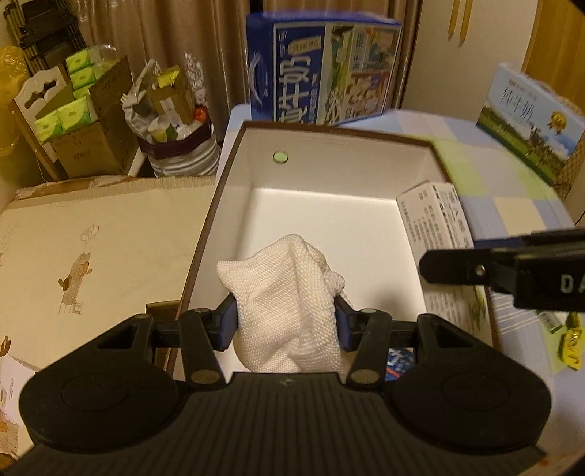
Range to point (62, 302)? 54 cm
Find which of point (436, 29) and point (262, 173) lies farther from the camera. point (436, 29)
Depth reading at point (496, 88)? 45 cm
Give me the depth of point (436, 60). 89 cm
How far does the camera sit from point (361, 276)? 31 cm
So is point (337, 151) further from the camera than 10 cm, would you say? (yes/no) yes
